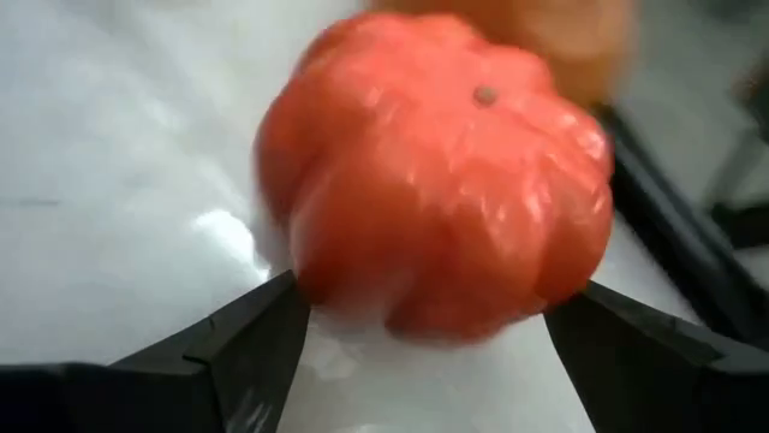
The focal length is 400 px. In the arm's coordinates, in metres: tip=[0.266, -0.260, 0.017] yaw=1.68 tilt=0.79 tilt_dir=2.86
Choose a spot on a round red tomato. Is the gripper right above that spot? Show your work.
Round red tomato: pixel (439, 223)
Spot straight below the gripper: (425, 285)
Gap right in the picture ≈ -0.017 m, ignoring height (the point only appears right of the landing spot because of the viewpoint)
Gap up in the picture ≈ 0.003 m
Picture right, in the arm's axes = (cos(yaw), sin(yaw)) = (cos(1.68), sin(1.68)) = (-0.109, 0.994)
Picture up, in the arm's axes = (-sin(yaw), cos(yaw)) = (-0.994, -0.109)
Move = gap right · picture right + gap up · picture up = -0.017 · (-0.109, 0.994) + 0.003 · (-0.994, -0.109) = (-0.001, -0.017) m
New position = tip + move = (0.266, -0.260) + (-0.001, -0.017) = (0.265, -0.277) m
Length of the move = √((-0.001)² + (-0.017)²) = 0.017 m
Lined up (within 0.02 m)? 0.017 < 0.02, so yes
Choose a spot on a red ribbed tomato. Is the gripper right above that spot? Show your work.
Red ribbed tomato: pixel (439, 193)
Spot straight below the gripper: (425, 285)
Gap right in the picture ≈ -0.017 m, ignoring height (the point only appears right of the landing spot because of the viewpoint)
Gap up in the picture ≈ 0.008 m
Picture right, in the arm's axes = (cos(yaw), sin(yaw)) = (cos(1.68), sin(1.68)) = (-0.109, 0.994)
Picture up, in the arm's axes = (-sin(yaw), cos(yaw)) = (-0.994, -0.109)
Move = gap right · picture right + gap up · picture up = -0.017 · (-0.109, 0.994) + 0.008 · (-0.994, -0.109) = (-0.006, -0.018) m
New position = tip + move = (0.266, -0.260) + (-0.006, -0.018) = (0.260, -0.278) m
Length of the move = √((-0.006)² + (-0.018)²) = 0.019 m
Lined up (within 0.02 m)? 0.019 < 0.02, so yes
